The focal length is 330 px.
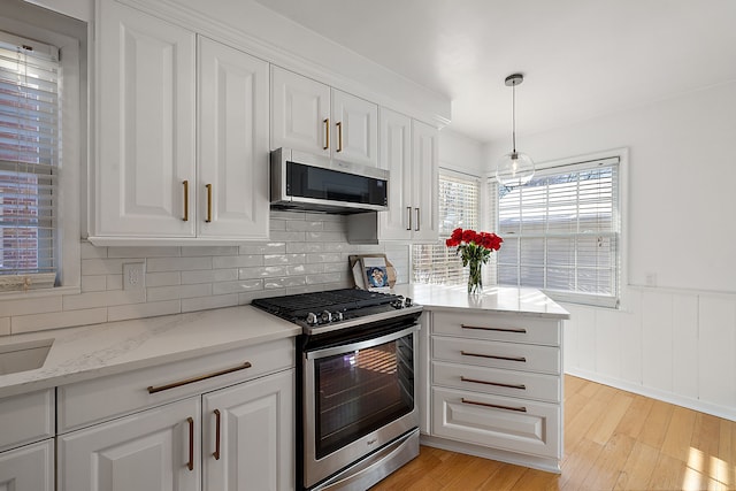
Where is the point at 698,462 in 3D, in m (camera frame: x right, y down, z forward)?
(1.93, 1.27, 1.96)

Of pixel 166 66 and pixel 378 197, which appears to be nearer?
pixel 166 66

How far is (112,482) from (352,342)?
983mm

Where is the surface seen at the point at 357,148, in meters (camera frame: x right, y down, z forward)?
(-0.07, -0.61, 2.12)

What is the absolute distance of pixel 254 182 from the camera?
1.69m

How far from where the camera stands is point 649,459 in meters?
1.99

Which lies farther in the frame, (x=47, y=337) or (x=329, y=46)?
(x=329, y=46)

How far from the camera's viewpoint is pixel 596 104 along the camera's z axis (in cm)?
287

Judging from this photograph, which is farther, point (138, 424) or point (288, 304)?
point (288, 304)

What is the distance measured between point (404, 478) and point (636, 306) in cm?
252

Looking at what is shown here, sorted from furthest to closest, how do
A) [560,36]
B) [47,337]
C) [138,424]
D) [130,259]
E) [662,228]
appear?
[662,228], [560,36], [130,259], [47,337], [138,424]

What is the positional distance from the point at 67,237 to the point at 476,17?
2.25 meters

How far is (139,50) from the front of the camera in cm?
136

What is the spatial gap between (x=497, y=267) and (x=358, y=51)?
113 inches

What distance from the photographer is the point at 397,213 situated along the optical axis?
240 centimetres

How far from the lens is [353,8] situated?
172 centimetres

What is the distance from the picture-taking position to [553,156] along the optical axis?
11.4ft

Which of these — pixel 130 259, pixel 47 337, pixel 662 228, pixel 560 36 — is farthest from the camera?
pixel 662 228

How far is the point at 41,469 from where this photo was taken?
3.18ft

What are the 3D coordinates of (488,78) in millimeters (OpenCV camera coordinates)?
(878, -1218, 2447)

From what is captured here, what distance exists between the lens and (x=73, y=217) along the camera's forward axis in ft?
4.90

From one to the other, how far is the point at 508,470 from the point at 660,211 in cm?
246

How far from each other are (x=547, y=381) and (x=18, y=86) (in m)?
2.85
